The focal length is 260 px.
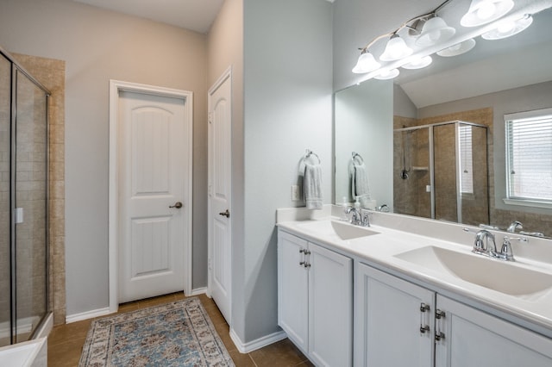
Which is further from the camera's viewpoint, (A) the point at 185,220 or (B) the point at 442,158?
(A) the point at 185,220

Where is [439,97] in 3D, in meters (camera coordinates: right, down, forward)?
(0.93, -0.49, 1.46)

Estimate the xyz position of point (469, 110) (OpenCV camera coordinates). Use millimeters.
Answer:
(1005, -378, 1332)

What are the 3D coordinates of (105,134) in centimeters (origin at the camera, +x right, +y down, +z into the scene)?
(-150, -43, 225)

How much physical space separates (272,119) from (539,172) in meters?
1.44

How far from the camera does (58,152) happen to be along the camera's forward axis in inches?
82.1

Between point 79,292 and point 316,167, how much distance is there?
2238mm

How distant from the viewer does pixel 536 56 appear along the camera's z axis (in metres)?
1.11

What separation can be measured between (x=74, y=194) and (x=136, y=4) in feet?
5.56

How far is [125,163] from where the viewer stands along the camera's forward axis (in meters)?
2.39

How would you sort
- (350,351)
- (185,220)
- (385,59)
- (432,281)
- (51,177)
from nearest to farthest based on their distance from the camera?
(432,281) → (350,351) → (385,59) → (51,177) → (185,220)

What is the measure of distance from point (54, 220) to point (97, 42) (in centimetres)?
155

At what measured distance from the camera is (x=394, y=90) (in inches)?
67.3

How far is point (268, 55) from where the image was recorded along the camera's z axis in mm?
1830

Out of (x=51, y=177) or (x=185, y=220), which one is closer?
(x=51, y=177)

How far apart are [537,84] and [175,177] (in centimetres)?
263

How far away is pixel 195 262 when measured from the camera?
8.67ft

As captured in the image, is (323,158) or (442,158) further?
(323,158)

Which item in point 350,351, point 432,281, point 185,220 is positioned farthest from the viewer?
point 185,220

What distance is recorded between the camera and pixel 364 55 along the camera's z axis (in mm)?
1731

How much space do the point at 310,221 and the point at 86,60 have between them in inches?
90.7

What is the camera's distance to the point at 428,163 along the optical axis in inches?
60.3

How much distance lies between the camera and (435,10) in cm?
143
